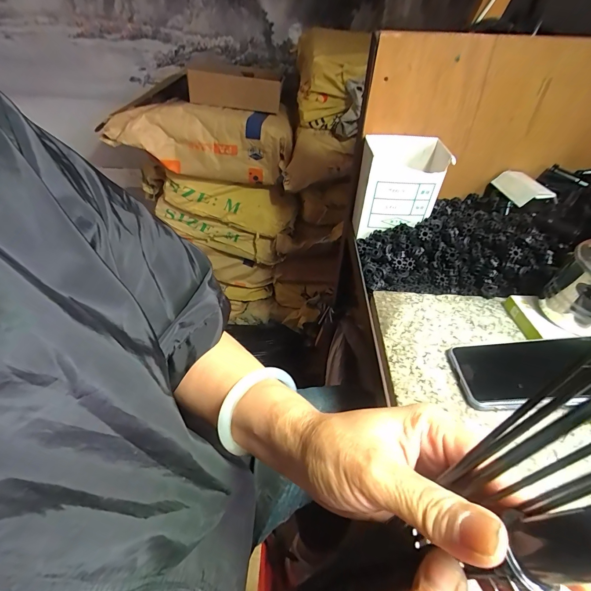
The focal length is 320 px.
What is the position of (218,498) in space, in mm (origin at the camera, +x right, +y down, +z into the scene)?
(-58, 152, 240)

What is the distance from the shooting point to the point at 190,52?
1.22 m

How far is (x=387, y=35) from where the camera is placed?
41.6 cm

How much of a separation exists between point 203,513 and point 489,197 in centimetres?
61.1

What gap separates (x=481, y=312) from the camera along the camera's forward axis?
418 millimetres

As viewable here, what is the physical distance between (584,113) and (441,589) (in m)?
0.68

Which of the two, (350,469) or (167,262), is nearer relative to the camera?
(350,469)

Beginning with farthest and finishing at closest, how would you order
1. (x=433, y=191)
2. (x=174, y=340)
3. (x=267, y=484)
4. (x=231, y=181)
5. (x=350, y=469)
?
(x=231, y=181) → (x=433, y=191) → (x=267, y=484) → (x=174, y=340) → (x=350, y=469)

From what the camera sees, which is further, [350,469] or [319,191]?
[319,191]

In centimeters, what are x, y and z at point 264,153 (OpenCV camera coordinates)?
(-9.0, -41.9, 94.1)

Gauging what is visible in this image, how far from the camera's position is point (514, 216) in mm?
473

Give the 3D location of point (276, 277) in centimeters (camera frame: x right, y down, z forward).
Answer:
(-7.5, -7.3, 127.7)

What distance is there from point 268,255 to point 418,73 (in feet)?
2.71

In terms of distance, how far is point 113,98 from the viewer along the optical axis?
1.35 m

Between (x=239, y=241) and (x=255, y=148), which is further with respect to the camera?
(x=239, y=241)

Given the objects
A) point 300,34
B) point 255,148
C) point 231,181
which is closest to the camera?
point 255,148

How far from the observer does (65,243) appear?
0.558 ft

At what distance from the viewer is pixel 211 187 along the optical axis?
1.05 meters

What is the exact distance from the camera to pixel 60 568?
147mm

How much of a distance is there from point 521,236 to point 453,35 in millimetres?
287

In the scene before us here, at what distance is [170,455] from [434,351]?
289 millimetres

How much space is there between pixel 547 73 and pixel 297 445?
602mm

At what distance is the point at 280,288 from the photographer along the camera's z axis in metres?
1.35
